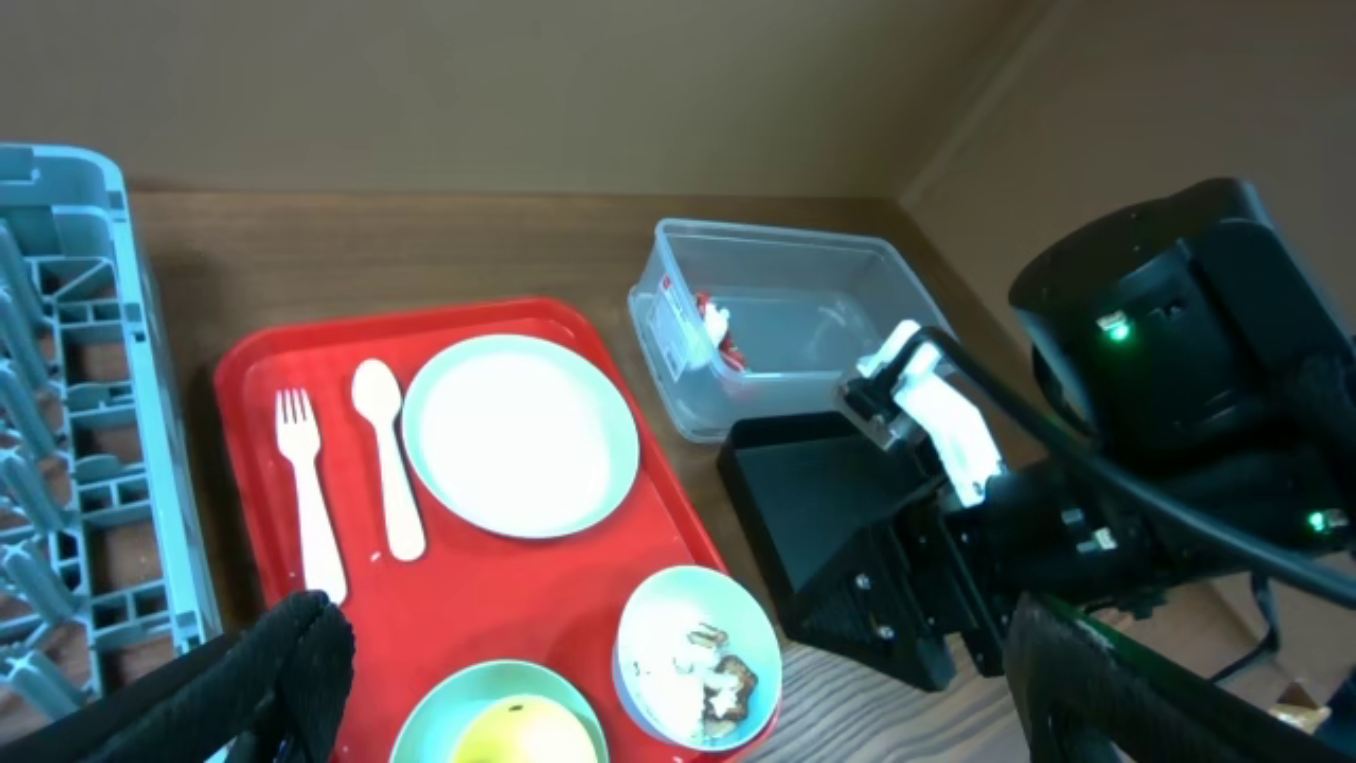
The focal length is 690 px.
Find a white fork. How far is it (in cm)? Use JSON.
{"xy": [299, 431], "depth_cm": 47.1}
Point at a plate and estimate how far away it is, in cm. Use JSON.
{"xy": [515, 422], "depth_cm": 55.1}
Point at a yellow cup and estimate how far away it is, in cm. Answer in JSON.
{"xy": [524, 730], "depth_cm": 35.9}
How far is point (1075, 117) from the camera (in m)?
0.841
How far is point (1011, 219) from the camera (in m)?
0.929
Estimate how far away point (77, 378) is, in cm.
43.8
